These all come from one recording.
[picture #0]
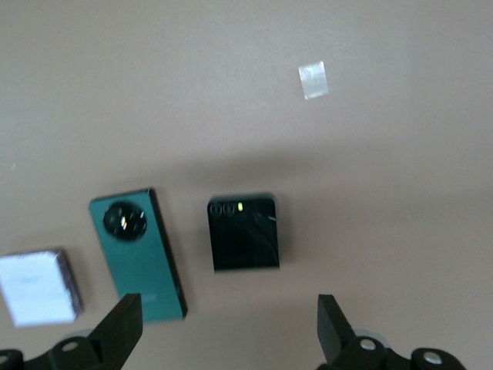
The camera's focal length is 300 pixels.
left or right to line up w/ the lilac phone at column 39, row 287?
Hmm, left.
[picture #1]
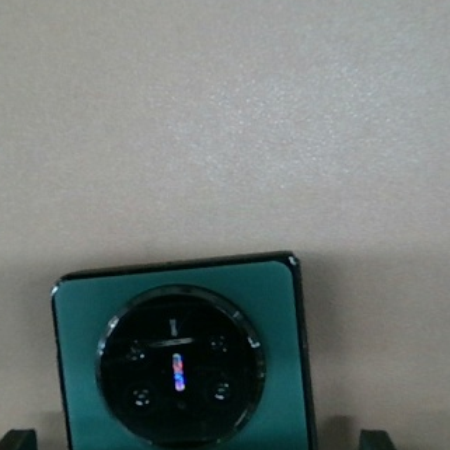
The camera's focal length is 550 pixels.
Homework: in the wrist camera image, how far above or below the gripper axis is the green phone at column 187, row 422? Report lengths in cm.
Target offset 1.3 cm up.
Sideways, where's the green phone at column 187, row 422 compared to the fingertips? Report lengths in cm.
Best guess: 0.2 cm left.
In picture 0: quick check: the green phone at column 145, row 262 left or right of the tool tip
Left, judging by the image.
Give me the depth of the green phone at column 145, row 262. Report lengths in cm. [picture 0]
Somewhere near 32.9 cm.
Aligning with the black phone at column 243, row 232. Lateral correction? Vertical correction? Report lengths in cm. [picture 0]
Shift 0.4 cm right and 0.4 cm up.
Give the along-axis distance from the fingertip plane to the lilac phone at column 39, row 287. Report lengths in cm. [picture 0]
Close to 16.6 cm.
